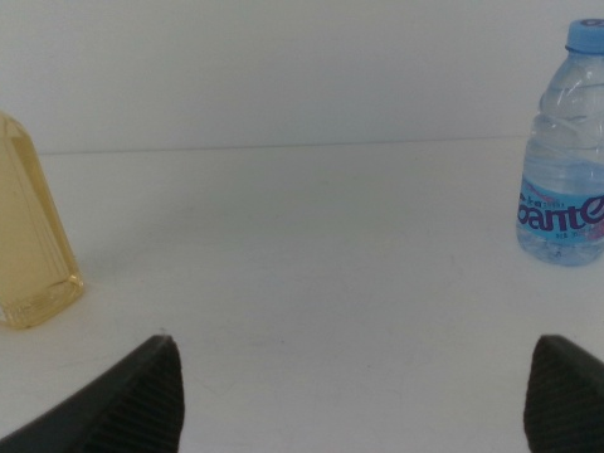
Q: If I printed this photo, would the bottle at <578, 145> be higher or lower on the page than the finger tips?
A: higher
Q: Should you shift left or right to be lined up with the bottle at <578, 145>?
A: right
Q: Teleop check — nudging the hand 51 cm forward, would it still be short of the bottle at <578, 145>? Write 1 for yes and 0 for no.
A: 0
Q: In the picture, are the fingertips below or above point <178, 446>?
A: above
